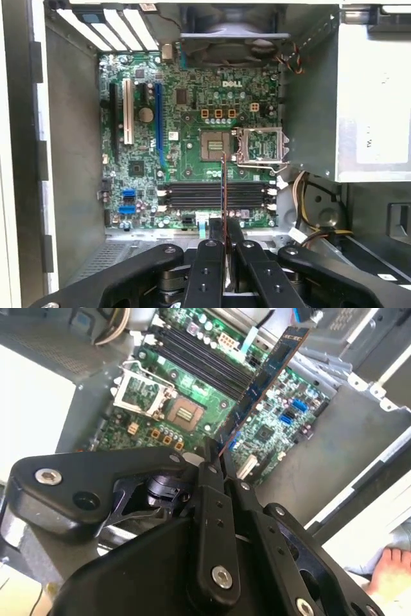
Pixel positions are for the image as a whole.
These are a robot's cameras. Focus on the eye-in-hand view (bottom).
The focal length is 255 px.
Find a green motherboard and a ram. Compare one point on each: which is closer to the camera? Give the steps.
Green motherboard: pixel (193, 385), depth ~ 32.5 cm
Ram: pixel (267, 375), depth ~ 14.0 cm
Comparison: 14.0 < 32.5
Answer: ram
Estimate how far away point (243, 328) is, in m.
0.303
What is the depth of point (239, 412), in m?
0.150
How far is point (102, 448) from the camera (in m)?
0.367
